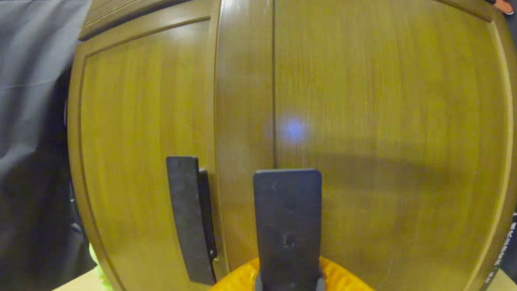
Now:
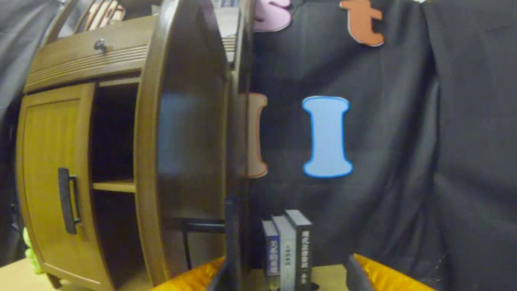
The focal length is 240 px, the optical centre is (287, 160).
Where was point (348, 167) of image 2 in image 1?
hidden
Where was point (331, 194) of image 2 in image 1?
hidden
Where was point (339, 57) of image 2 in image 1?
hidden
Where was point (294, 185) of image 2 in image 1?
hidden
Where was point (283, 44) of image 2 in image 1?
hidden
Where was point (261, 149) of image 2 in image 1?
hidden
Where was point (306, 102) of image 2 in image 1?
hidden
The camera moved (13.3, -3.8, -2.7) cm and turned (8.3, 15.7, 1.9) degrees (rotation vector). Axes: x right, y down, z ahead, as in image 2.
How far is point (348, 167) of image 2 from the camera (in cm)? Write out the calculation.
Same point in image 1: hidden, so can't triangulate
Depth ≈ 62.1 cm
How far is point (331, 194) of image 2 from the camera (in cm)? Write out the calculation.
Same point in image 1: hidden, so can't triangulate
Depth ≈ 60.5 cm
